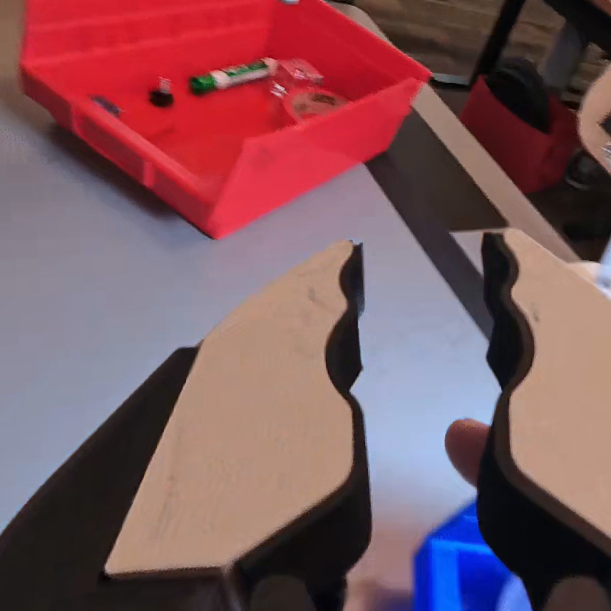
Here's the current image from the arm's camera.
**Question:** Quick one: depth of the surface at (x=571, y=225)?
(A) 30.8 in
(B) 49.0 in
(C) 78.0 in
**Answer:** (C) 78.0 in

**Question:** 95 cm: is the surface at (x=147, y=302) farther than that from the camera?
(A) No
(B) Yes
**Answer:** (A) No

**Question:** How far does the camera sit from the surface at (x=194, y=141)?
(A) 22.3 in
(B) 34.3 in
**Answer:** (A) 22.3 in

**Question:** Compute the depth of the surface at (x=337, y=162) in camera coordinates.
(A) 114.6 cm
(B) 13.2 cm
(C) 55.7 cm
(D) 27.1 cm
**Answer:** (C) 55.7 cm

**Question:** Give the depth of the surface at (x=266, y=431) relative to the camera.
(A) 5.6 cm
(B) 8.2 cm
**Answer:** (B) 8.2 cm

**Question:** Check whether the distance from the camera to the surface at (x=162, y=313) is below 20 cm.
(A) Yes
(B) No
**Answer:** (B) No

